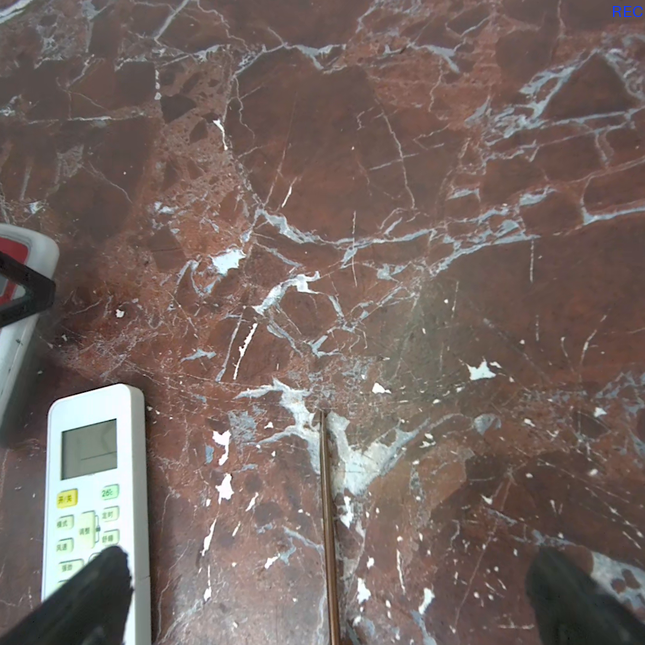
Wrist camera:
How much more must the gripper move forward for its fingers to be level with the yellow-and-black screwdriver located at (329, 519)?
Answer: 7 centimetres in the pointing direction.
